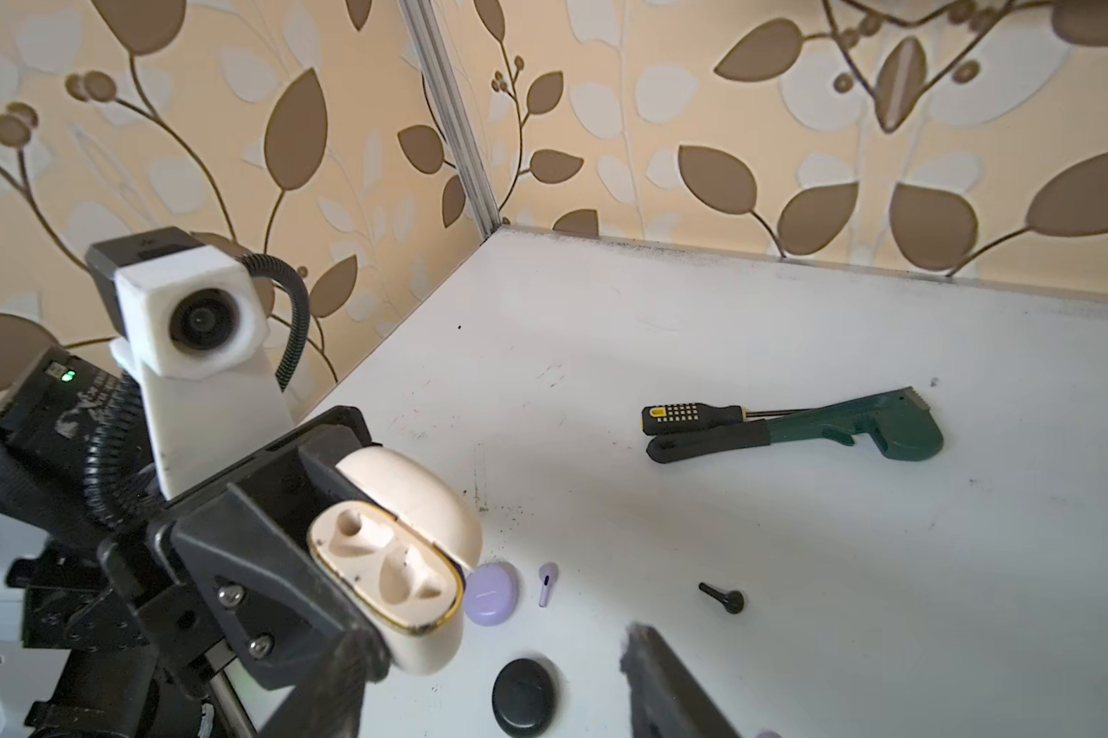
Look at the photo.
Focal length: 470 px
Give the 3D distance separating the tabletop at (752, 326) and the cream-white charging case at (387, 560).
52.3cm.
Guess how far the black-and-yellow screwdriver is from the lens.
45.2cm.
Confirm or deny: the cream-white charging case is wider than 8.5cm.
No.
